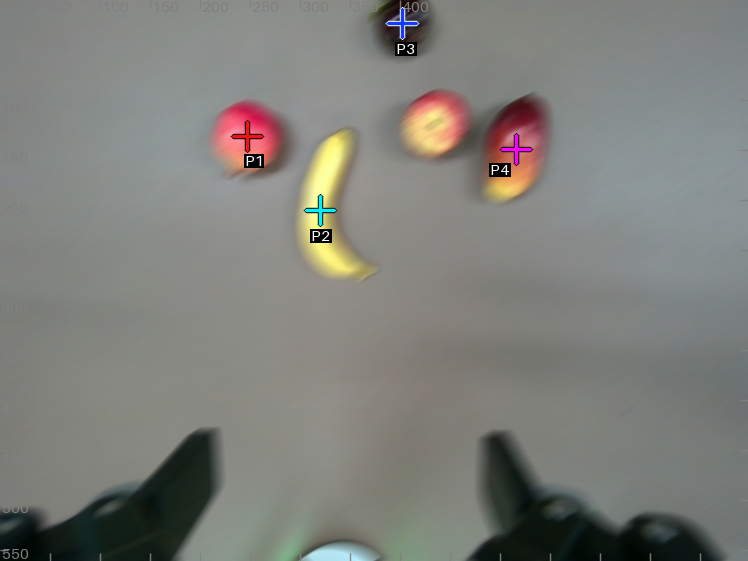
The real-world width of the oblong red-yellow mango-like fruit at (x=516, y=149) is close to 0.07 meters.
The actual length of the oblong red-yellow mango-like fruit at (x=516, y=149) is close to 0.11 meters.
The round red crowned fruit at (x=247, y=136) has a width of 0.08 meters.
